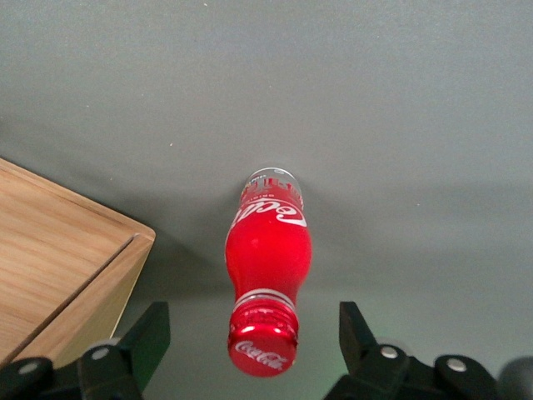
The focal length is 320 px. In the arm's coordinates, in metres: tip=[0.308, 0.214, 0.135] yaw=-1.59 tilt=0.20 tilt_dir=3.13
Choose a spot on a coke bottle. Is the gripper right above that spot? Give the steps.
Coke bottle: pixel (268, 251)
Going straight down, the gripper lands at: (250, 310)
Gap right in the picture ≈ 0.010 m
Gap up in the picture ≈ 0.023 m
Picture right, in the arm's axes = (cos(yaw), sin(yaw)) = (cos(-1.59), sin(-1.59)) = (-0.019, -1.000)
Picture up, in the arm's axes = (-sin(yaw), cos(yaw)) = (1.000, -0.019)
Move = gap right * picture right + gap up * picture up = 0.010 * (-0.019, -1.000) + 0.023 * (1.000, -0.019) = (0.023, -0.010) m
Target = tip + move = (0.308, 0.214) + (0.023, -0.010) = (0.331, 0.204) m
Length of the move = sqrt(0.023^2 + (-0.010)^2) = 0.025 m
Lined up (within 0.02 m)? 0.025 >= 0.02, so no
